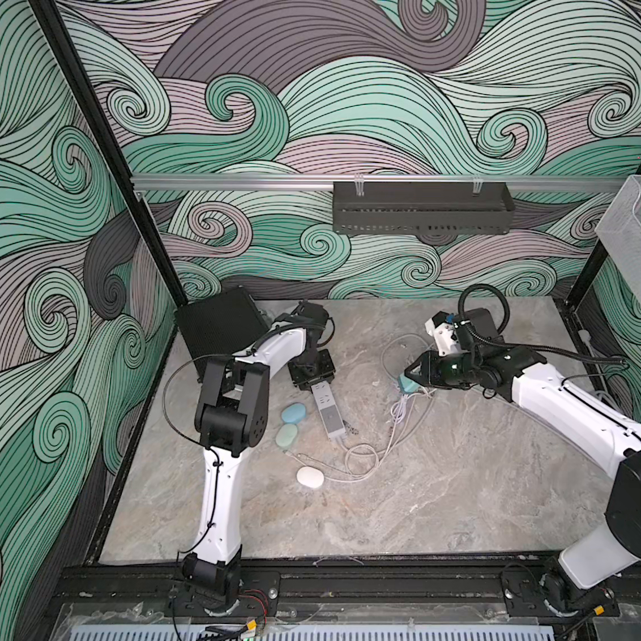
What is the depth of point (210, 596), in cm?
68.4
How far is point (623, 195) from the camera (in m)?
0.911
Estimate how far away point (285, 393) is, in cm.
102.9
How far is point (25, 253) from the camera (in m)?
0.693
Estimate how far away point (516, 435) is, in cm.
96.5
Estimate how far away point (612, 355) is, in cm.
109.8
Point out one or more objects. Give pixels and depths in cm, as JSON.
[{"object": "black base rail", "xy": [285, 586], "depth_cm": 76.4}, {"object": "white earbud case", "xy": [310, 476], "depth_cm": 87.8}]
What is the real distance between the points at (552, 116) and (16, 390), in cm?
113.8
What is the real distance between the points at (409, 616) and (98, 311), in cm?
86.4
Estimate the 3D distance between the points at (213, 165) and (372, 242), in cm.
43.3
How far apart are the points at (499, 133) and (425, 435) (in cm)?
69.3
